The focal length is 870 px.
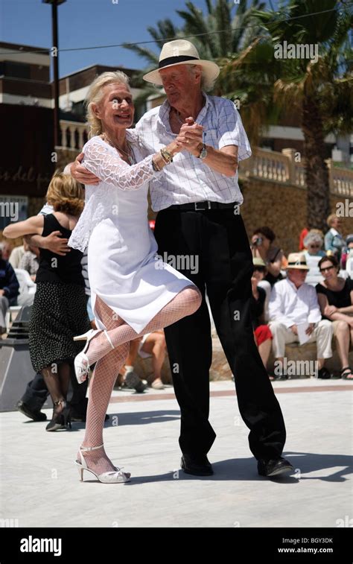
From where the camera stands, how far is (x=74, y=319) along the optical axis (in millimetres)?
6398

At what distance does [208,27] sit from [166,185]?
25384mm

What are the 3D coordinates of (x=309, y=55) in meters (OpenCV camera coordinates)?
(3.02, -5.14, 19.77)

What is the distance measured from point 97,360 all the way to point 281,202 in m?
29.5

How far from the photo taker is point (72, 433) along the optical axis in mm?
6012

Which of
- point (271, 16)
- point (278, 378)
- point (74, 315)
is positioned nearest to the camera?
point (74, 315)

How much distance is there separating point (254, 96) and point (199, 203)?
1815 centimetres

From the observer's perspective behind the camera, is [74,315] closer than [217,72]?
No

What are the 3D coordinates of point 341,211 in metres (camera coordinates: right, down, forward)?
(2.05, -0.87, 10.84)

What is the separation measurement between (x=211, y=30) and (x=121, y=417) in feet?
77.2

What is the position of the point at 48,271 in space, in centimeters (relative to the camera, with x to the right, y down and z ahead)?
(-93, -8, 634)

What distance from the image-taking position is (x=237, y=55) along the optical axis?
20938mm

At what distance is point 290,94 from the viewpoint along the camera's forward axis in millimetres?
21312

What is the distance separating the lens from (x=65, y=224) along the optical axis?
6.28m

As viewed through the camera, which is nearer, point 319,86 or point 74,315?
point 74,315

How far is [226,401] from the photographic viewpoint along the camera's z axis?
7.73 m

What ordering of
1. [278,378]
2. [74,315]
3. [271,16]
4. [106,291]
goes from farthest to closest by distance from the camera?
[271,16], [278,378], [74,315], [106,291]

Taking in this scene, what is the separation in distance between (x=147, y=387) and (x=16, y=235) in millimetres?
3556

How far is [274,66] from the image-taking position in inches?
817

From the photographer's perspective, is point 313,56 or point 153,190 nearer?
point 153,190

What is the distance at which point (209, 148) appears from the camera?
404cm

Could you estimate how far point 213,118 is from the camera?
14.3 feet

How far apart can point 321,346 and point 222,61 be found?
13.3 metres
